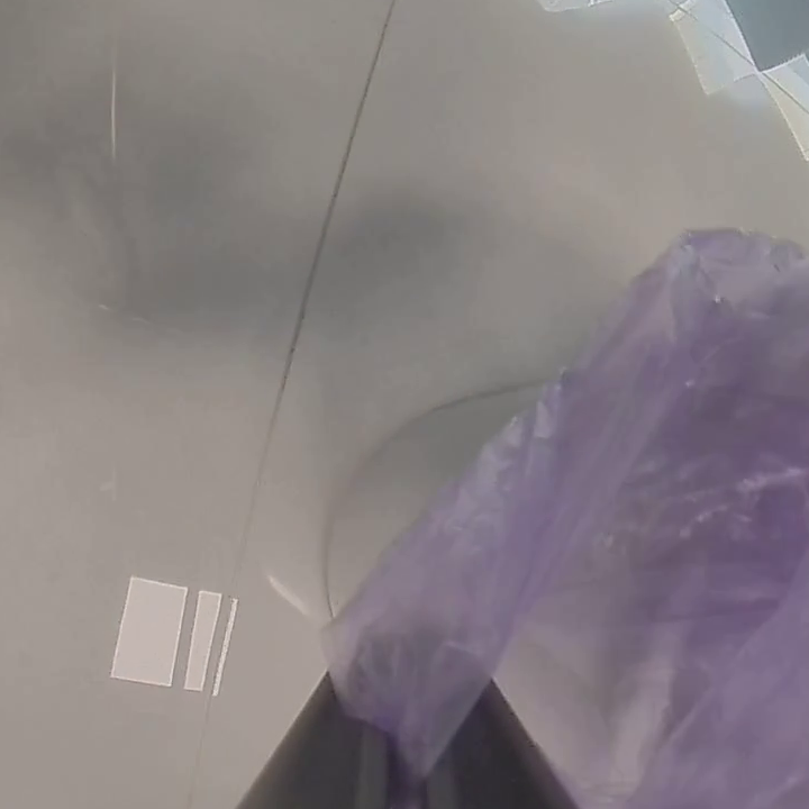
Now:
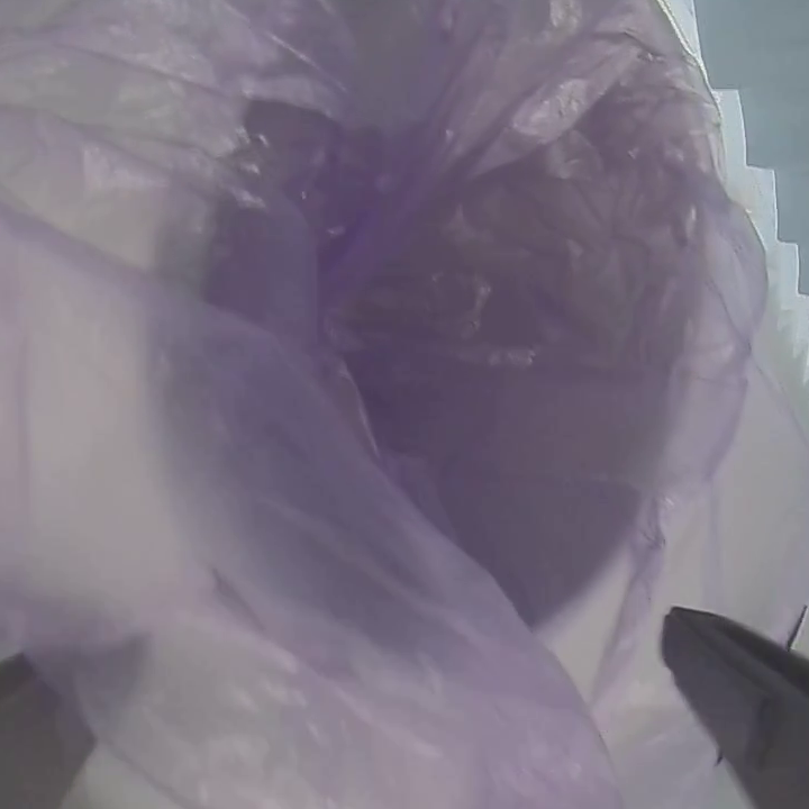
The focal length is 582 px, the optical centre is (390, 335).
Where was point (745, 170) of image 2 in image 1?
out of view
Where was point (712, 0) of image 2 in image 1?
out of view
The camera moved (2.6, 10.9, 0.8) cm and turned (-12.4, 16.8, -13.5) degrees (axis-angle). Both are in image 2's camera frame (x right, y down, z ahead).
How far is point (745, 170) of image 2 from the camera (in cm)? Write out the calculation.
In image 1: out of view, so can't triangulate
Depth by eye ≈ 80.0 cm
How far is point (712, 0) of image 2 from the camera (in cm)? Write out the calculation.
In image 1: out of view, so can't triangulate
Depth by eye ≈ 59.1 cm
